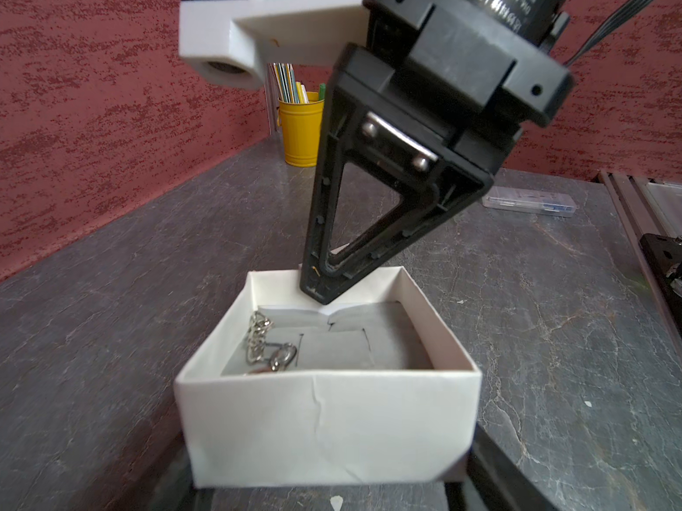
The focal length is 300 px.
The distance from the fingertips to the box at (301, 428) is 2.9 cm.
